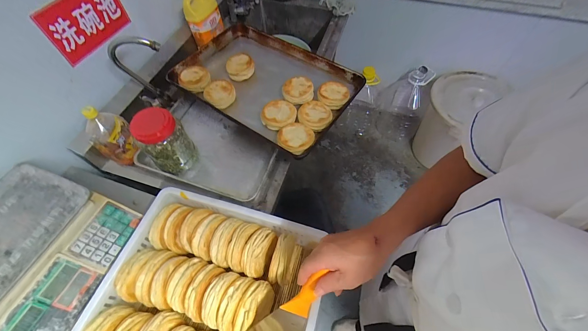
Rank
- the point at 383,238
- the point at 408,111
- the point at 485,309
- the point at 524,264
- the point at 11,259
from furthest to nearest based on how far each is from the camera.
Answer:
the point at 408,111, the point at 11,259, the point at 383,238, the point at 485,309, the point at 524,264

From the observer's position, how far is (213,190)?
721 mm

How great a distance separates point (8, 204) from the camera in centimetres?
60.4

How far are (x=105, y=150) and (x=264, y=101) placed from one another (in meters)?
0.53

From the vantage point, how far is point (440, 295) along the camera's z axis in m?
0.31

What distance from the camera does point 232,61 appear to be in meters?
0.91

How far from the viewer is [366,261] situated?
0.36 meters

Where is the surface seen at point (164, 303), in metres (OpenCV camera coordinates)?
(-0.262, 0.278, 0.506)

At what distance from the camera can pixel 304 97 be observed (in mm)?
850

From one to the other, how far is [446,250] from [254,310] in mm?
351

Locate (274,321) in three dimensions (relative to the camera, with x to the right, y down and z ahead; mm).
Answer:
(-39, 307, 496)

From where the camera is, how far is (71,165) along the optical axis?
77.9 centimetres

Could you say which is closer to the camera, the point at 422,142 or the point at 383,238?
the point at 383,238

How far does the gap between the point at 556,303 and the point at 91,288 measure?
757 mm

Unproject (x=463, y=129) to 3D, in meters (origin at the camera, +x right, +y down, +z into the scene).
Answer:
(0.919, -0.195, 1.361)

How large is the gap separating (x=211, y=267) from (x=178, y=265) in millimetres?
68

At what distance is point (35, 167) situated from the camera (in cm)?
64.8

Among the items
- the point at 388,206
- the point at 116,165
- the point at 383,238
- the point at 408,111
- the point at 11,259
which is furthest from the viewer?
the point at 408,111

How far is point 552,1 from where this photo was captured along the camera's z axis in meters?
1.46

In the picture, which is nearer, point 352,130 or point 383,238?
point 383,238

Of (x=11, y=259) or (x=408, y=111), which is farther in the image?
(x=408, y=111)

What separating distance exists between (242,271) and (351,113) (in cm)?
154.4

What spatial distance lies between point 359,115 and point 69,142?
5.368ft
